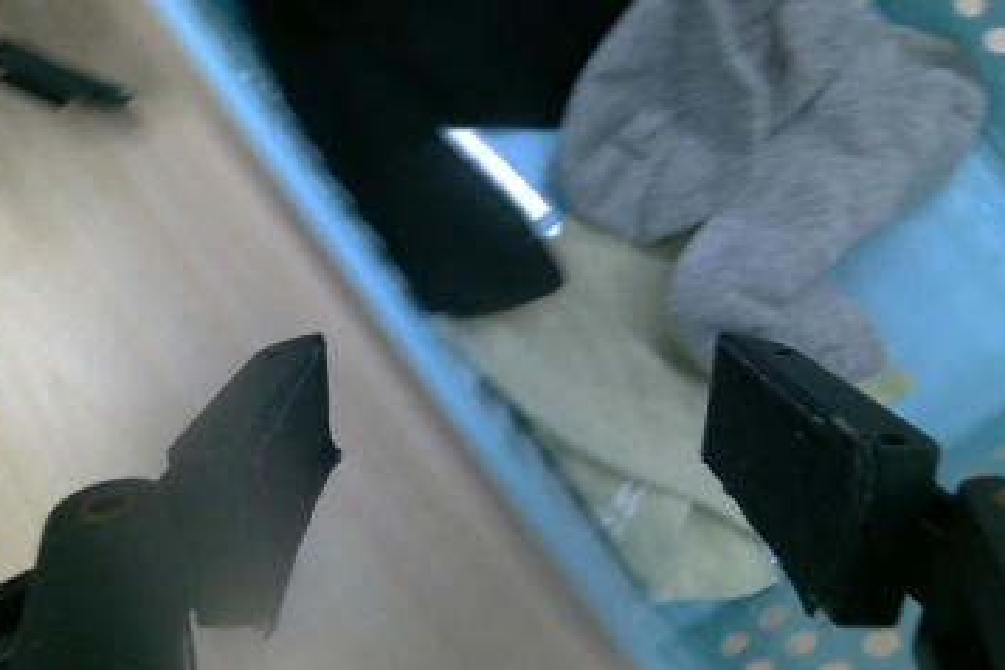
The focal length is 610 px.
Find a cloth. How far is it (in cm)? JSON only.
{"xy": [848, 128], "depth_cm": 18.7}
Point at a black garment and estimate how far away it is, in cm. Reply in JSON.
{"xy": [395, 68], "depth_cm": 21.3}
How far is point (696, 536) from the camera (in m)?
0.208
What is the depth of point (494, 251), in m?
0.205
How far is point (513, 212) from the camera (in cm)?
21.1
